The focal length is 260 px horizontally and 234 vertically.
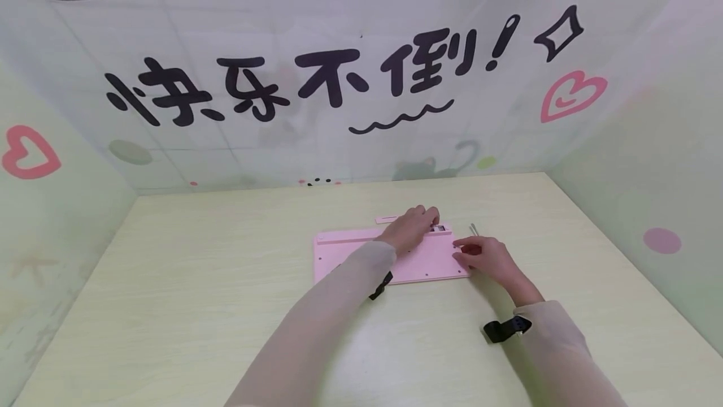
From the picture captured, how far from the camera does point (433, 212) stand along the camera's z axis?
0.47m

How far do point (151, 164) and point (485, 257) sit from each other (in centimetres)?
64.2

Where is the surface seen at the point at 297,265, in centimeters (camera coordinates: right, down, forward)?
(-11.6, 12.5, 46.6)

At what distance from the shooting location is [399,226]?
1.429 ft

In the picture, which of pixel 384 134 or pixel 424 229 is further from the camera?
pixel 384 134

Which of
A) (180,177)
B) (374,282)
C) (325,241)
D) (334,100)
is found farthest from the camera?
(180,177)

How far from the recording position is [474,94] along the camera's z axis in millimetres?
480

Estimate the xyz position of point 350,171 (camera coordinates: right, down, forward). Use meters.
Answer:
(-0.027, -0.079, 0.605)

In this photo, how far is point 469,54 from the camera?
16.28 inches

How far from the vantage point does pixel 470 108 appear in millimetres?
504

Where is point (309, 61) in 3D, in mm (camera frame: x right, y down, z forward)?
(-76, -224, 377)

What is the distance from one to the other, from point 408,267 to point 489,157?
35.5 centimetres

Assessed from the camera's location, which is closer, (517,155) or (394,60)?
(394,60)

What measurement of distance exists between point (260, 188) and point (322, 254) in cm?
24.8

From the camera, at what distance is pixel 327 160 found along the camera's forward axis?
55.9 cm

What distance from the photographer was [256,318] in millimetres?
386

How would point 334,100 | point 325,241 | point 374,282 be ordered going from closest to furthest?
point 374,282, point 334,100, point 325,241

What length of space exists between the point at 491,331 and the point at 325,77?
19.21 inches

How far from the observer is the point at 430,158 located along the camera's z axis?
594 millimetres

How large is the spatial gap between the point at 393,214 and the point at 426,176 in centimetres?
15.5

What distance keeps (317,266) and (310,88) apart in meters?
0.33

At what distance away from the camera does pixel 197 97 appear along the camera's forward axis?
401 millimetres

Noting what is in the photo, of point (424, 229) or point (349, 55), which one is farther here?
point (424, 229)
